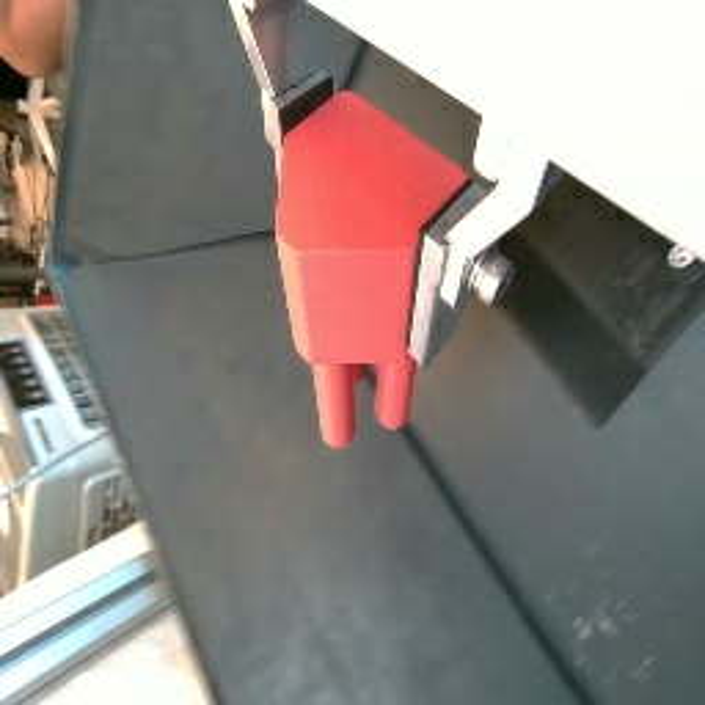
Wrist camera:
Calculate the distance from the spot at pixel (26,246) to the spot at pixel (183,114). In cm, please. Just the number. 360.9
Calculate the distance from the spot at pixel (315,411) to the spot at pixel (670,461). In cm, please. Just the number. 24.6
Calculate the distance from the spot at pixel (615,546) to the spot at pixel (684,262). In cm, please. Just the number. 13.6
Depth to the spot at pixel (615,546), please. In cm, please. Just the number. 26.9
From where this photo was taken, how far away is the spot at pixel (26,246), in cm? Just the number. 317.6
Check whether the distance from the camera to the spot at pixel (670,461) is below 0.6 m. Yes.
